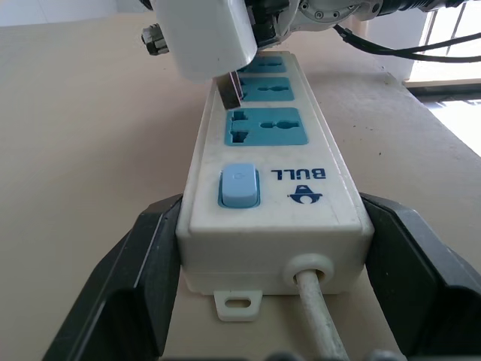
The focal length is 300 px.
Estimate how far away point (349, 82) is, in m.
0.240
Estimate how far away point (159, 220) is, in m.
0.078
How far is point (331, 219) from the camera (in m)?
0.083
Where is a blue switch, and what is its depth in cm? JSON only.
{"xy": [239, 180], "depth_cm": 9.2}
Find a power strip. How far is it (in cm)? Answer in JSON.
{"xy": [273, 210], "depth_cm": 8.8}
